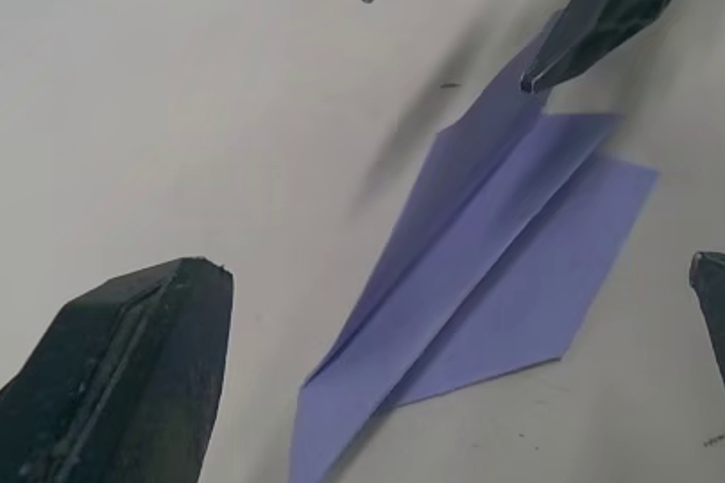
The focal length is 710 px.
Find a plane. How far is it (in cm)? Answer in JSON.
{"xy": [489, 254], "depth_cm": 20.0}
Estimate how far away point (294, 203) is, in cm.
22.5
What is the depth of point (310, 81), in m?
0.265
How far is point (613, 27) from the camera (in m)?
0.155
